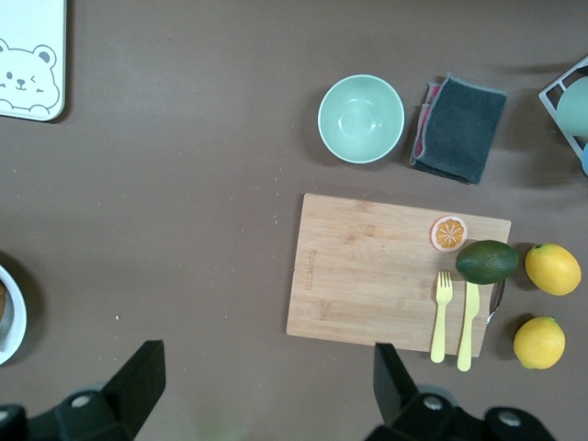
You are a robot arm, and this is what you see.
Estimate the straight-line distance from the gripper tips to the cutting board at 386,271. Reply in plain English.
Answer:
43.6 cm in a straight line.
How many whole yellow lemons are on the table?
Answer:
There are two whole yellow lemons.
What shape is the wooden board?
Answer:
The wooden board is rectangular.
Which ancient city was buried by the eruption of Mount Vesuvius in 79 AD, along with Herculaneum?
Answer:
Pompeii
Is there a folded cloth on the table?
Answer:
Yes, there is.
